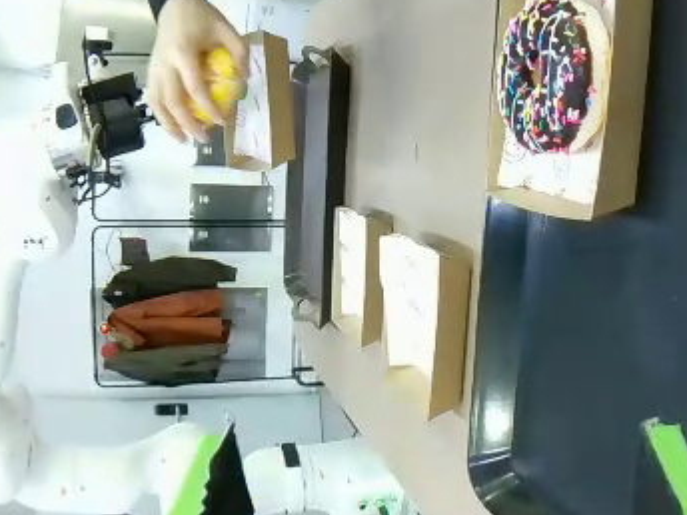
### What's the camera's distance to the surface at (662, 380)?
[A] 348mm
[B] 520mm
[A] 348mm

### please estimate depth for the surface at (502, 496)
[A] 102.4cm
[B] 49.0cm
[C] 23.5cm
[B] 49.0cm

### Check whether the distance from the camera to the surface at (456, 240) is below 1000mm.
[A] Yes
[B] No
[A] Yes

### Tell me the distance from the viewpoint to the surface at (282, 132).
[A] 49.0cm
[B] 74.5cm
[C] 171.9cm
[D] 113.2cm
[B] 74.5cm

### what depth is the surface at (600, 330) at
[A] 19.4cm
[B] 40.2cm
[B] 40.2cm

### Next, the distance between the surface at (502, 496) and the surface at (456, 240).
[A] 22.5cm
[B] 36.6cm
[A] 22.5cm

